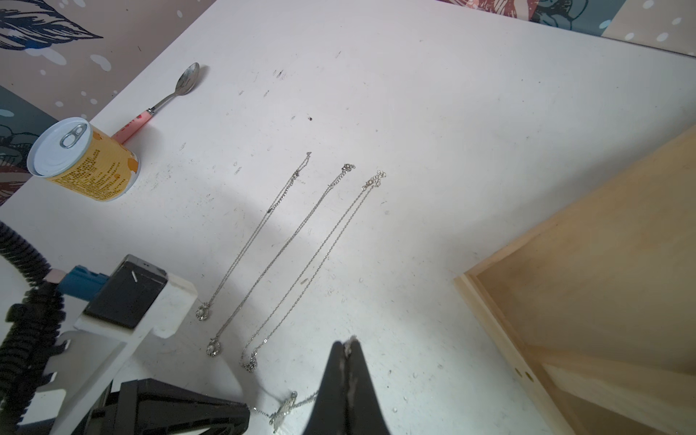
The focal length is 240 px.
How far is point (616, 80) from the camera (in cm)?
27.4
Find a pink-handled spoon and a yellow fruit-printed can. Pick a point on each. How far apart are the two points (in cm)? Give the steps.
Pink-handled spoon: pixel (187, 80), depth ≈ 36.8 cm
Yellow fruit-printed can: pixel (76, 156), depth ≈ 26.5 cm
Difference across the image ≈ 14.1 cm
Depth difference = 36.8 − 26.5 = 10.3 cm
Straight-line distance = √(difference across the image² + depth difference²) = √(14.1² + 10.3²) = 17.5 cm
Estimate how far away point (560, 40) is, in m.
0.306
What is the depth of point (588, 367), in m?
0.128
